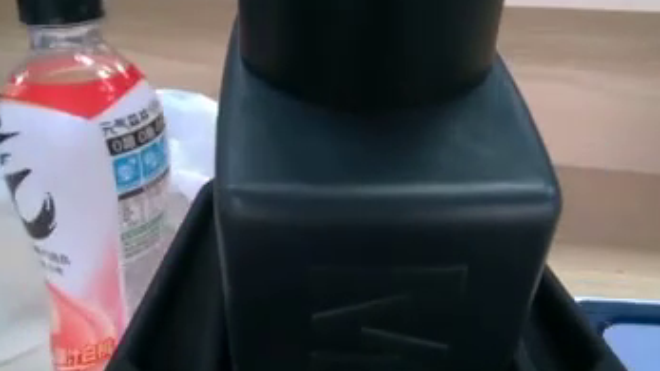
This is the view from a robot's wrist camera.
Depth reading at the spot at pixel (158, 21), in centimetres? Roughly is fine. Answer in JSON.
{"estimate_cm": 54}
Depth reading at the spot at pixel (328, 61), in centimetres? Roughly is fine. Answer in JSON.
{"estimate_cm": 7}
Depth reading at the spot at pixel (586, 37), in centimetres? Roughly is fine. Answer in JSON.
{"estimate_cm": 50}
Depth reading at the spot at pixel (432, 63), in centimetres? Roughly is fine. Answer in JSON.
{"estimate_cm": 7}
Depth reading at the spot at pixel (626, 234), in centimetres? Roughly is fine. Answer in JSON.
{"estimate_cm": 45}
